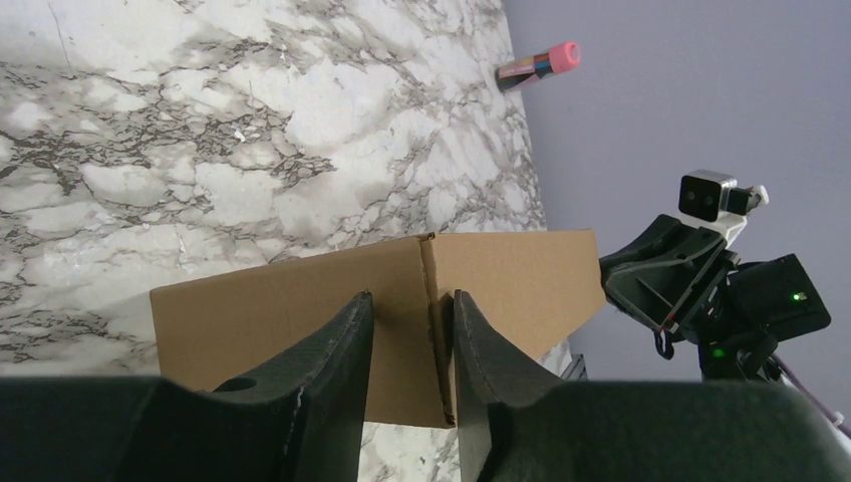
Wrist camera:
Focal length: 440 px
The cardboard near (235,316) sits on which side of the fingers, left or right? It's left for the cardboard near (235,316).
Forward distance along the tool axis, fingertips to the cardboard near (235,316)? Roughly 0.015 m ahead of the tips.
